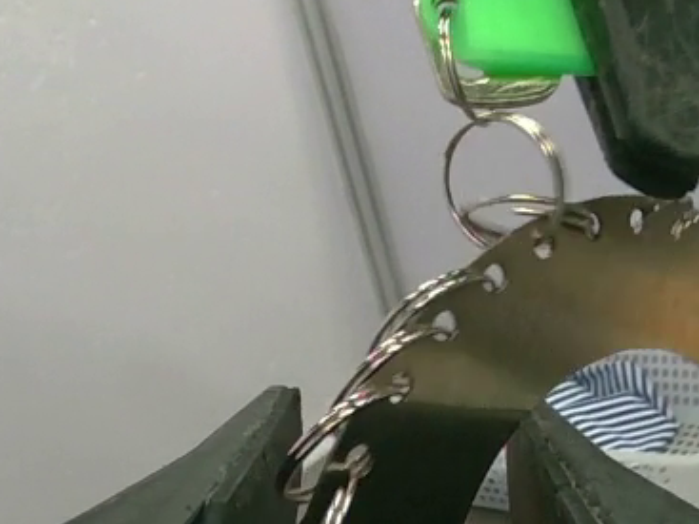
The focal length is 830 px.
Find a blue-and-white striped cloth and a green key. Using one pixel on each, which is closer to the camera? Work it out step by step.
Blue-and-white striped cloth: pixel (608, 403), depth ≈ 82.1 cm
Green key: pixel (513, 25), depth ≈ 12.1 cm
Comparison: 12.1 < 82.1
Answer: green key
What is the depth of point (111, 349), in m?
0.814
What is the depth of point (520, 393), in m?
0.131
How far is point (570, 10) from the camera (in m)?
0.124
